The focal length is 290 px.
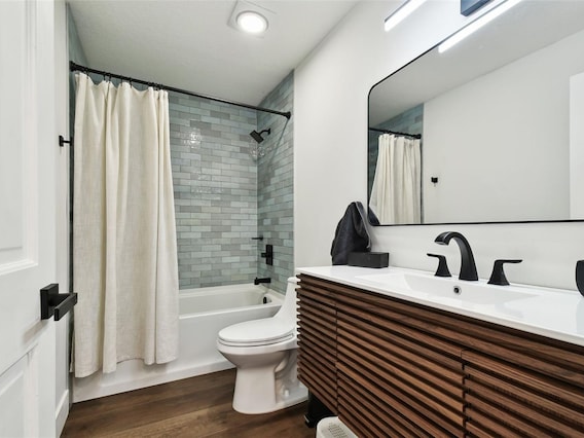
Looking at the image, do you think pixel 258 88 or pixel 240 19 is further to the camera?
pixel 258 88

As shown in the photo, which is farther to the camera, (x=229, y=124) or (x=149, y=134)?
(x=229, y=124)

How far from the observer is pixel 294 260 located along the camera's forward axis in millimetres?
2523

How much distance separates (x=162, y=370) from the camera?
216cm

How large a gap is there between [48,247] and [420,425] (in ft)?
3.64

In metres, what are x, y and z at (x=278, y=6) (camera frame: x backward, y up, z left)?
(-1.86, 1.34, 0.09)

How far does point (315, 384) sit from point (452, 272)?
83 centimetres

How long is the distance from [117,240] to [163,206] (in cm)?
38

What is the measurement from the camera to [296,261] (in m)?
2.49

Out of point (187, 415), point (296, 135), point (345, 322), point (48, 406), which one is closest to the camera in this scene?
point (48, 406)

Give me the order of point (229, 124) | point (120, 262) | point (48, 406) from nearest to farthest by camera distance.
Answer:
point (48, 406) < point (120, 262) < point (229, 124)

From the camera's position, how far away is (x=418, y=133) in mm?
1497

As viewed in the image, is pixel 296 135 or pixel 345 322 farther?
pixel 296 135

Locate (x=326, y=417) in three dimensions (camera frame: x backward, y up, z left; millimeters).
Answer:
(-1564, -1062, -186)

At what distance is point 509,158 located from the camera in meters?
1.12

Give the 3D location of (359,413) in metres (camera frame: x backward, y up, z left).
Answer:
(-1.11, -0.74, -0.26)

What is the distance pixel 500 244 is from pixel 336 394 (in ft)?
2.98

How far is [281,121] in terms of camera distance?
9.34 ft

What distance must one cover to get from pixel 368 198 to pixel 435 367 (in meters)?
1.07

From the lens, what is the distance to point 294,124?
259 cm

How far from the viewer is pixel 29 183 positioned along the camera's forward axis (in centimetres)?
62

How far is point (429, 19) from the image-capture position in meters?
1.40

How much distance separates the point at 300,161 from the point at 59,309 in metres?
2.06
